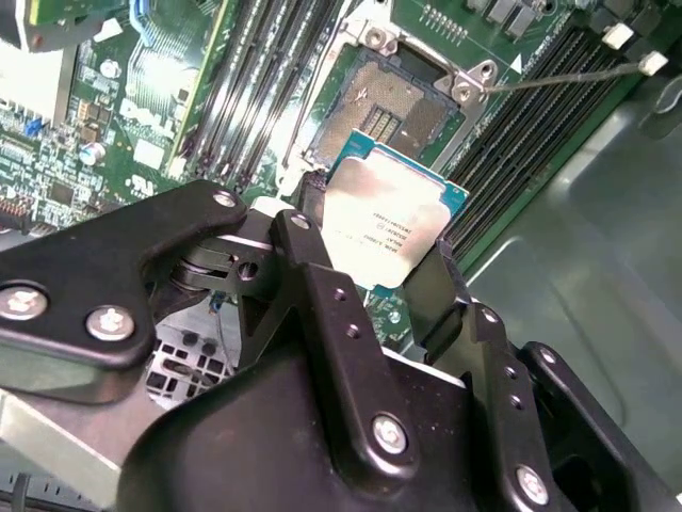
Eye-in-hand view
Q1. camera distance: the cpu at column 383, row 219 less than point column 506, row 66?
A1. yes

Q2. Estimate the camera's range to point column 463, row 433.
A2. approx. 8.0 cm

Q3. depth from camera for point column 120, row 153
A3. approx. 21.1 cm

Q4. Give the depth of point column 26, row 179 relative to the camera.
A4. approx. 22.1 cm

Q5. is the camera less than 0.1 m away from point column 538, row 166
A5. no

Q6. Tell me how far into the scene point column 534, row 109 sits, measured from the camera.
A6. approx. 19.3 cm

